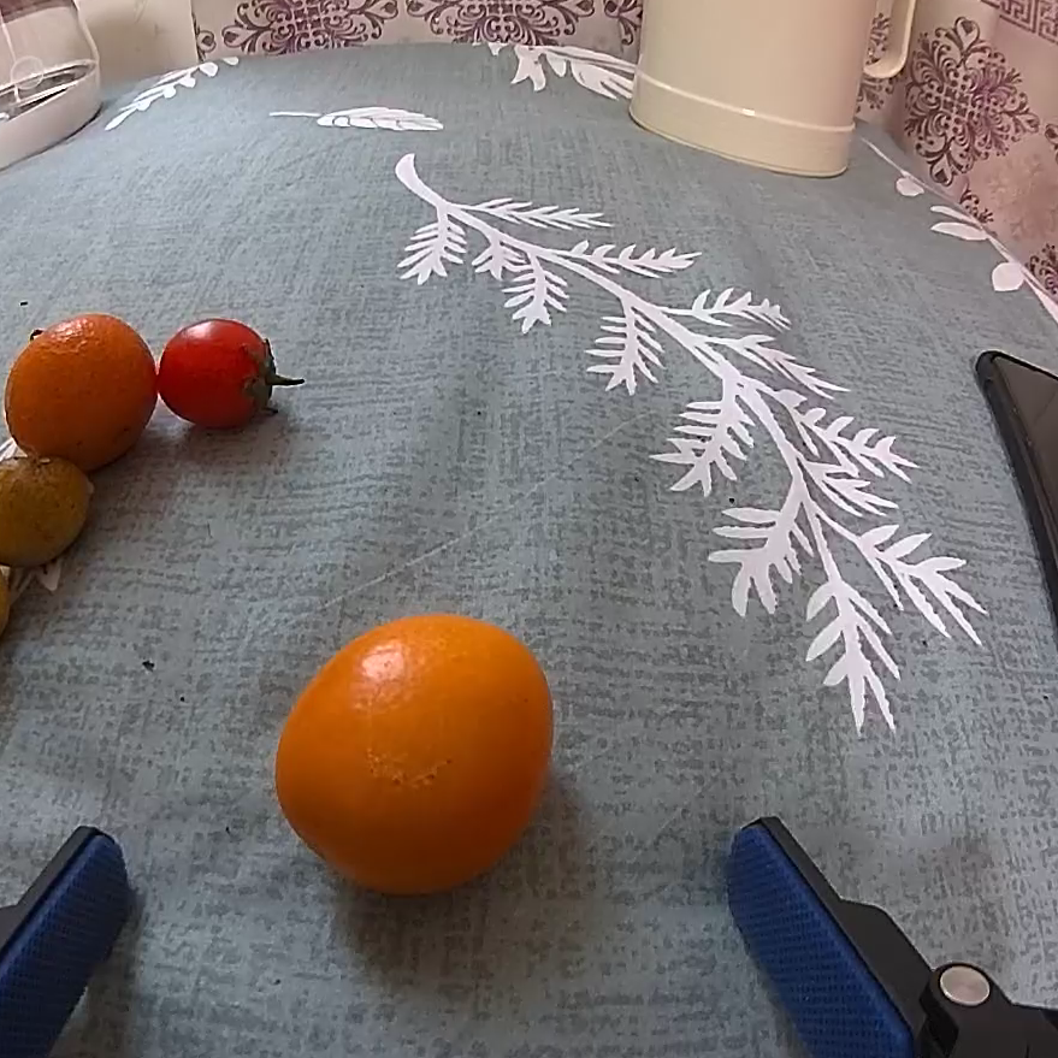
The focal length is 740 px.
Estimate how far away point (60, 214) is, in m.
0.274
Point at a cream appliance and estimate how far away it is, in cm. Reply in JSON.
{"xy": [790, 30], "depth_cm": 23.2}
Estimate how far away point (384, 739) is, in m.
0.090
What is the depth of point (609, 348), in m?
0.185
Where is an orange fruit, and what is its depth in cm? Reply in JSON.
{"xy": [415, 748], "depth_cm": 9.0}
